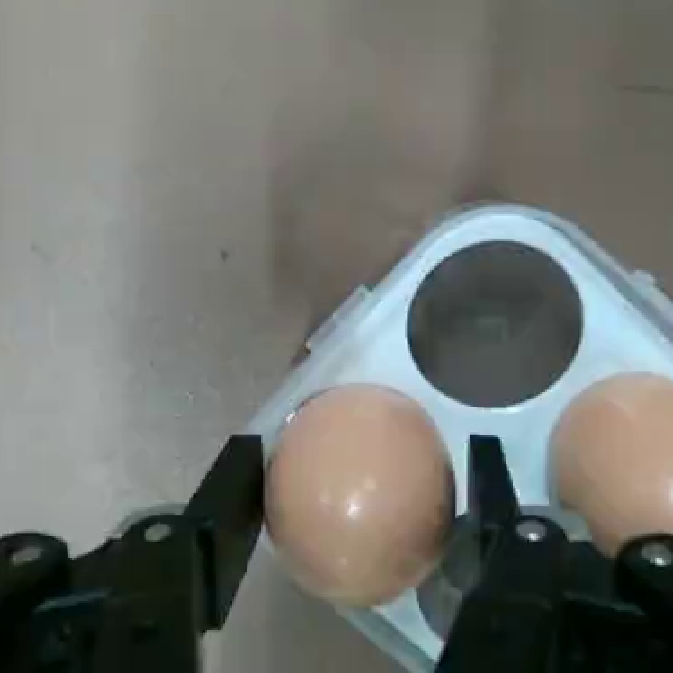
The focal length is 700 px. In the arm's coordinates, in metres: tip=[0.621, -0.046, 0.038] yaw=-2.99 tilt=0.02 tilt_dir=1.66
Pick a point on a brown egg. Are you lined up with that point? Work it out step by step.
Brown egg: at (357, 490)
Going straight down, the gripper lands at: (371, 477)
Error right in the picture: about 0.000 m
Error up in the picture: about 0.010 m
Picture right, in the arm's axes = (cos(yaw), sin(yaw)) = (cos(-2.99), sin(-2.99)) = (-0.989, -0.151)
Picture up, in the arm's axes = (-sin(yaw), cos(yaw)) = (0.151, -0.989)
Move = error right * picture right + error up * picture up = 0.000 * (-0.989, -0.151) + 0.010 * (0.151, -0.989) = (0.002, -0.010) m
New position = tip + move = (0.621, -0.046) + (0.002, -0.010) = (0.623, -0.056) m
Length of the move = sqrt(0.002^2 + (-0.010)^2) = 0.010 m
Lined up (within 0.02 m)? 0.010 < 0.02, so yes
